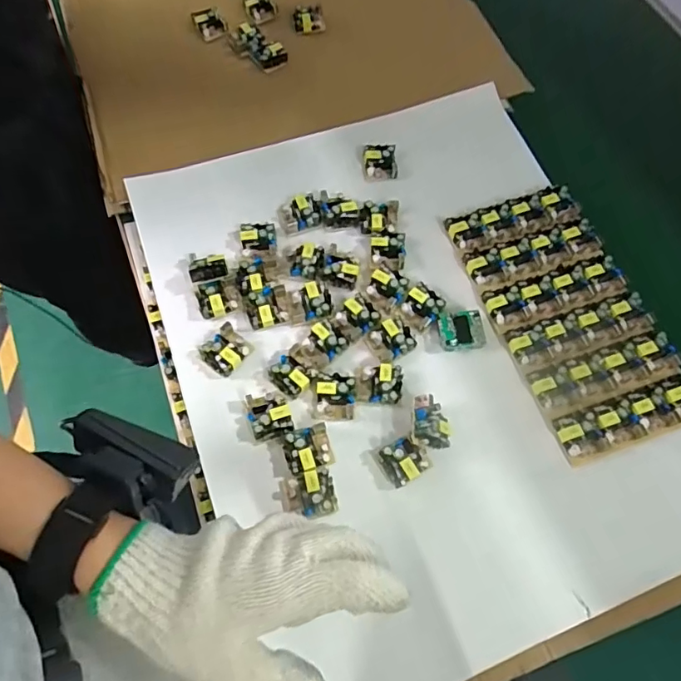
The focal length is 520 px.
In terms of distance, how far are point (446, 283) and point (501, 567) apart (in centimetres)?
24.6

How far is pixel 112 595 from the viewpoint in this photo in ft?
0.858

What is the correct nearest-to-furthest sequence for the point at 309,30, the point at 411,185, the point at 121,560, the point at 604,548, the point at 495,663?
the point at 121,560
the point at 495,663
the point at 604,548
the point at 411,185
the point at 309,30

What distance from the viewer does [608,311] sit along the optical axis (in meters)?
0.481

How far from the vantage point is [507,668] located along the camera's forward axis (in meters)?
0.384

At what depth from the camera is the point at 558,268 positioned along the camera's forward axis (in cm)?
50.2

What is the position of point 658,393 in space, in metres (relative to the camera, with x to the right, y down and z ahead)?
(0.273, 0.045, 0.450)

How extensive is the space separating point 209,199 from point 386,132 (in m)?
0.198

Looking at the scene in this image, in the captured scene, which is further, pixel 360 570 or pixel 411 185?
pixel 411 185

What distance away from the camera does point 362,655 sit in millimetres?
379

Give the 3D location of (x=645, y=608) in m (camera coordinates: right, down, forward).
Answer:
(0.231, 0.203, 0.400)

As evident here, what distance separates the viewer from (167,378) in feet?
1.583

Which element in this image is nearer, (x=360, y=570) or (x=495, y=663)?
(x=360, y=570)

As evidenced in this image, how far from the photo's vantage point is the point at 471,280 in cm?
49.5

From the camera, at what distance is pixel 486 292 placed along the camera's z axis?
0.488 metres

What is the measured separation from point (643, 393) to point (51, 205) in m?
0.718

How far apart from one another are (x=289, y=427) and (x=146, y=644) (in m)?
0.195

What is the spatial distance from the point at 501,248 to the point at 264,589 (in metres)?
0.376

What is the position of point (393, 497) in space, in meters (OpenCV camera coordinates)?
(0.043, 0.128, 0.429)

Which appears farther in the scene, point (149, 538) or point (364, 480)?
point (364, 480)

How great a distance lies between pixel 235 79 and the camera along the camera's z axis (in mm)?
650

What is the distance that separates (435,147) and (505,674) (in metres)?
0.479

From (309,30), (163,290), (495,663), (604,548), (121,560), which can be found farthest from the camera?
(309,30)
